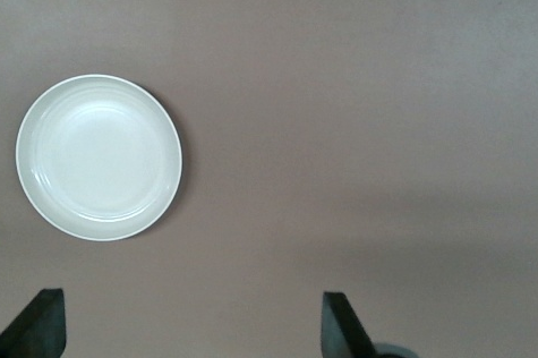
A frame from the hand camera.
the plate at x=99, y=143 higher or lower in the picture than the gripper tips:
Higher
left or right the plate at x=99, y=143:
Left
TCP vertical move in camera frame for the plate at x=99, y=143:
Up
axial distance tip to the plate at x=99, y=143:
37.4 cm
